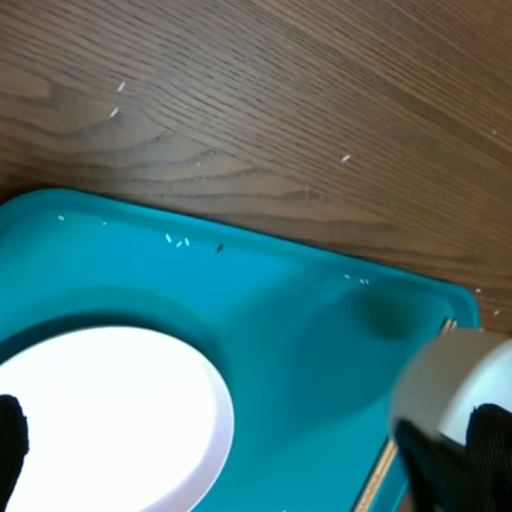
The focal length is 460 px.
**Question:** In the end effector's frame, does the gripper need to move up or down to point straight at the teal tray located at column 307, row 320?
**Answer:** In gripper coordinates, the vertical direction toward the teal tray located at column 307, row 320 is down.

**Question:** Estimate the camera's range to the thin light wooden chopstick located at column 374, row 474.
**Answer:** 17.7 in, roughly.

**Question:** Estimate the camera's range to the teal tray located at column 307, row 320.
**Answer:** 14.2 in, roughly.

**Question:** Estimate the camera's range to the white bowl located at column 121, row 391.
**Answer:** 12.1 in, roughly.

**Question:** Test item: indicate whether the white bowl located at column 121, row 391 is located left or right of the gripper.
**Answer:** Looks like left.

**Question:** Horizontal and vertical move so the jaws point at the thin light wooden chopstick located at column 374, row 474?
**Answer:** 4.9 in right and 12.4 in down in the gripper frame.

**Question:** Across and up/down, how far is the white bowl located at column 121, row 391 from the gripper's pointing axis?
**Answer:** In the end effector's frame, pointing the fingers straight at the white bowl located at column 121, row 391 calls for a shift of 3.3 in left and 5.6 in down.

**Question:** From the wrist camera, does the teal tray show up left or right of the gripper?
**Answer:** Right, I think.

